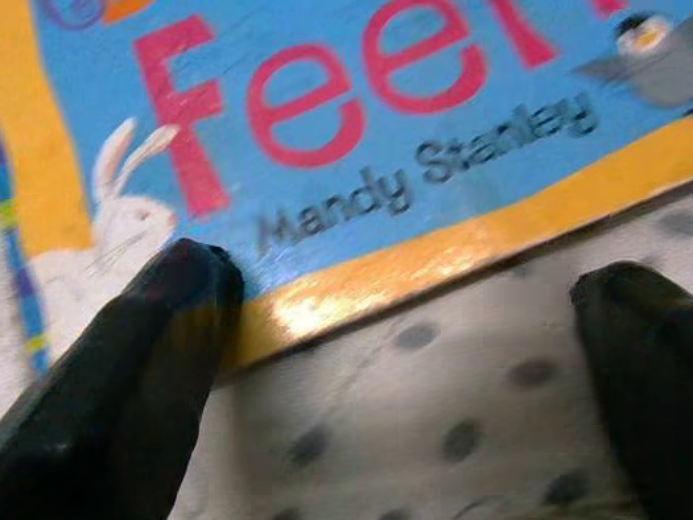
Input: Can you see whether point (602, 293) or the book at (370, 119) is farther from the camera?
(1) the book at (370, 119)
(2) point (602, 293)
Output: (1) the book at (370, 119)
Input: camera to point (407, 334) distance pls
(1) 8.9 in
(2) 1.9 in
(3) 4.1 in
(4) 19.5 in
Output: (3) 4.1 in
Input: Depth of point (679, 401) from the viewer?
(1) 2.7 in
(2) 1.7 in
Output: (1) 2.7 in
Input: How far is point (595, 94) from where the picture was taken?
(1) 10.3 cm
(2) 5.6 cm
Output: (1) 10.3 cm
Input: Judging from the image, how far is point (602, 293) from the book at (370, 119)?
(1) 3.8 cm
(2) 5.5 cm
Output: (2) 5.5 cm
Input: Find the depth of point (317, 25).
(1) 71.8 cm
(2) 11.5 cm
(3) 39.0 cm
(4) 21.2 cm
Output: (2) 11.5 cm
